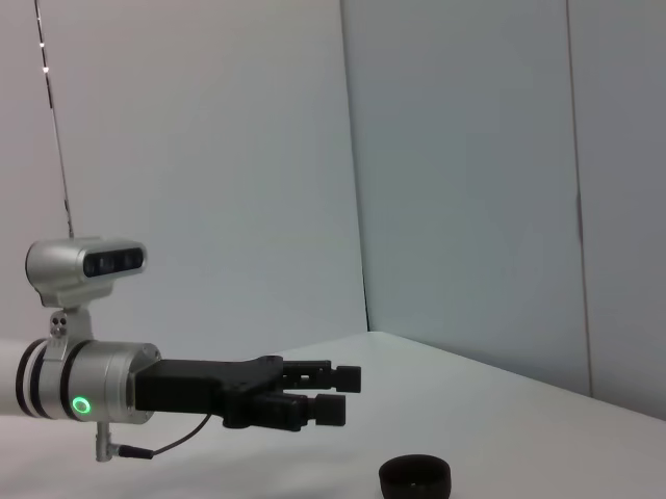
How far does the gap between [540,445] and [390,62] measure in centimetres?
52.9

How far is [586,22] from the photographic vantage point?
0.598 metres

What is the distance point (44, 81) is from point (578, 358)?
2.207 feet

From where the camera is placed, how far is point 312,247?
92.3cm

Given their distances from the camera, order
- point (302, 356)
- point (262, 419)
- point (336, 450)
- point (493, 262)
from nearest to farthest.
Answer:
point (262, 419), point (336, 450), point (493, 262), point (302, 356)

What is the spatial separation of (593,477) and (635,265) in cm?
21.4

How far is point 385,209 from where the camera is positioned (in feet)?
2.966

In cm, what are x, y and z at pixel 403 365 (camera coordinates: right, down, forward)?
(7.9, 14.2, 78.2)

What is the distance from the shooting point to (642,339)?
0.595 meters

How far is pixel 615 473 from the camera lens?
475 millimetres

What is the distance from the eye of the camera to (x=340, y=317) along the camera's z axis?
95.3 cm

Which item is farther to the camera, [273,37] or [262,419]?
[273,37]

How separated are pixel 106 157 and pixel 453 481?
1.826ft

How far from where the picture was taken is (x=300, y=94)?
2.940ft

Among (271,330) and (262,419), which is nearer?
(262,419)

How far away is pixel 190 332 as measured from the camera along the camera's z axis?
33.12 inches

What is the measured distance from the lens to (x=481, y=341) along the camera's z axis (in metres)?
0.779

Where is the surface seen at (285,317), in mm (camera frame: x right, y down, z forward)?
(-78, 96, 907)

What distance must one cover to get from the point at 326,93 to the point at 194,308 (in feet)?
1.183

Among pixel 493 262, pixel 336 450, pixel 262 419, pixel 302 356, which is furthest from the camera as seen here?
pixel 302 356

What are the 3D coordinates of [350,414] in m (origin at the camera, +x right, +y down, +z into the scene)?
(0.010, 0.165, 0.638)

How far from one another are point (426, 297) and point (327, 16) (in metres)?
0.427

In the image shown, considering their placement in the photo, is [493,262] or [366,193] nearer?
[493,262]
